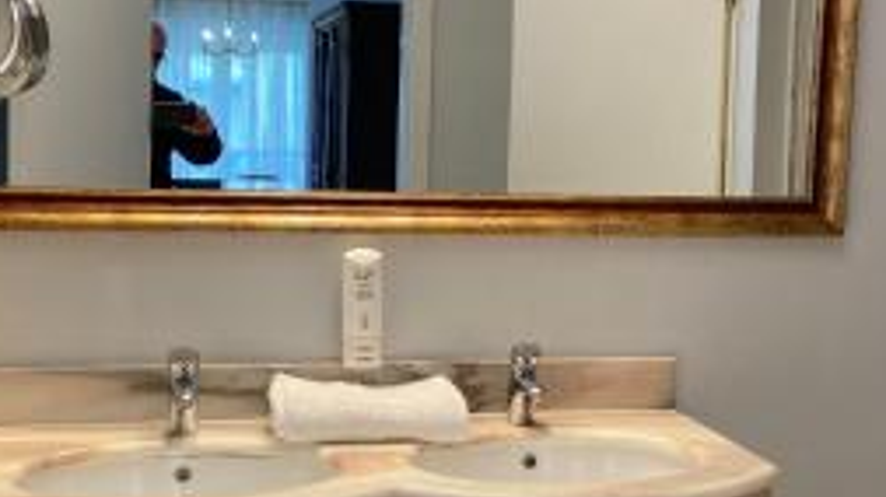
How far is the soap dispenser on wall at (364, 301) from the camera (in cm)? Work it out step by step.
Edge pixels: (362, 246), (361, 370)
Actual size: about 20.8 cm
Apparent size = sqrt((362 - 361)^2 + (370 - 246)^2) = 124 px
Focal length: about 1260 px
Distance = focal length * actual size / apparent size = 1260 * 20.8 / 124 = 211.4 cm
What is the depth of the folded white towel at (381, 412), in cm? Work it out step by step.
Edge pixels: (268, 408), (470, 412)
Actual size: about 31.6 cm
Apparent size = sqrt((470 - 268)^2 + (412 - 408)^2) = 202 px
Distance = focal length * actual size / apparent size = 1260 * 31.6 / 202 = 197.1 cm
